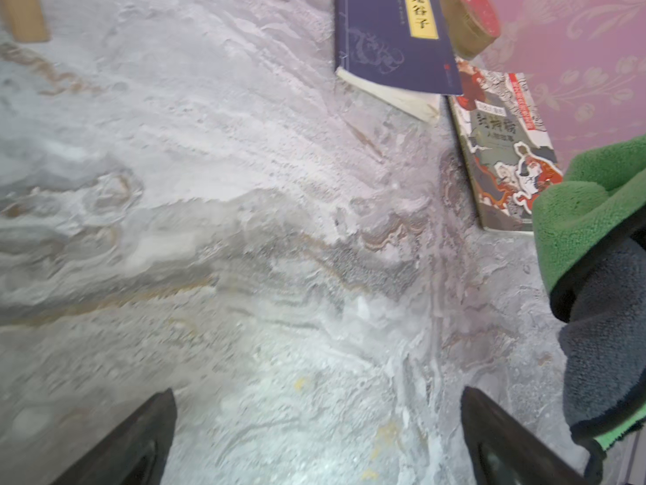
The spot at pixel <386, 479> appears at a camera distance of 18.9 cm.
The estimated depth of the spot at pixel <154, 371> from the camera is 14.2 cm.
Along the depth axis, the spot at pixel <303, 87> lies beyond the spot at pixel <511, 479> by 16.5 cm.
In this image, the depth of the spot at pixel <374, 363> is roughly 20.8 cm.
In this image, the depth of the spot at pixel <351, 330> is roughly 20.6 cm.
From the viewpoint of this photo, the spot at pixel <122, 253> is 14.8 cm away.
